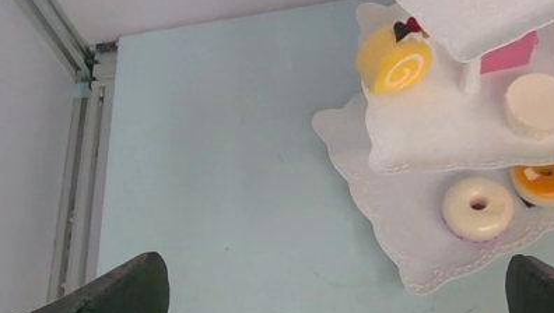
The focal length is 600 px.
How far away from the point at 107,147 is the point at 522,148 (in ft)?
1.59

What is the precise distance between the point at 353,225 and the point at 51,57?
0.45 meters

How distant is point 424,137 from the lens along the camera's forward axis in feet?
1.62

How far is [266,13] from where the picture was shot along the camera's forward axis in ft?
2.66

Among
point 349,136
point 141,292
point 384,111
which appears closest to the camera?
point 141,292

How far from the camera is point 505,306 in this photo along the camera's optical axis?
1.780 feet

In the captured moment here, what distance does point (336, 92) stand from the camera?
717 mm

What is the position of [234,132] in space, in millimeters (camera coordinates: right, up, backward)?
(-47, 28, -717)

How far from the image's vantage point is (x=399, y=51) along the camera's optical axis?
49.6 centimetres

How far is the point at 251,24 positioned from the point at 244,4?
2.8cm

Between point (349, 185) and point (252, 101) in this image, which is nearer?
point (349, 185)

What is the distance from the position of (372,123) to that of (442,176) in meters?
0.15

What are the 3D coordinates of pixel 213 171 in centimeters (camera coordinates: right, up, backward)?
(-7.0, -1.8, -69.3)

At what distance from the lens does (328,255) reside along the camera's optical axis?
0.61 meters

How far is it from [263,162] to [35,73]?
11.96 inches

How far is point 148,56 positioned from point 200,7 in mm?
93

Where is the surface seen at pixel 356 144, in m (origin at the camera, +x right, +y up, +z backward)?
(0.087, 0.012, -0.652)

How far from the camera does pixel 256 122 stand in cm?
71.7

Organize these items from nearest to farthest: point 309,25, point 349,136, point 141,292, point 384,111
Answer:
point 141,292, point 384,111, point 349,136, point 309,25

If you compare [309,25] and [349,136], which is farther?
[309,25]

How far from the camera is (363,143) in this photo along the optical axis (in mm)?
651

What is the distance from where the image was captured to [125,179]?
713 mm

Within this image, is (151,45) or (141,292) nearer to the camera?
(141,292)
